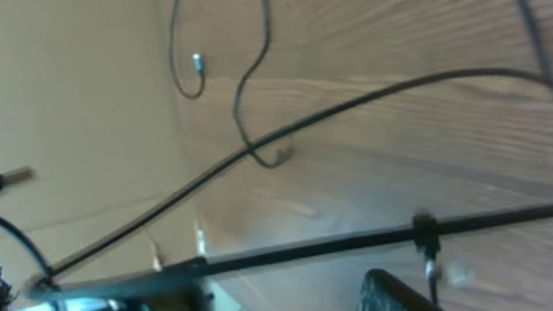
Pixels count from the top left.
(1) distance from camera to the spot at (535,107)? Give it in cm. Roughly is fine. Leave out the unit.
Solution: 36
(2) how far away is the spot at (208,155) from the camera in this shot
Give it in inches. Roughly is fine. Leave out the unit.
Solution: 36
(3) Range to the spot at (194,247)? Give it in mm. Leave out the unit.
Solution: 1083
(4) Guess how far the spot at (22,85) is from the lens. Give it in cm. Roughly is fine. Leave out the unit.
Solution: 86
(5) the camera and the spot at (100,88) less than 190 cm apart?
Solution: Yes
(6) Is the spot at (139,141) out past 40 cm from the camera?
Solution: Yes
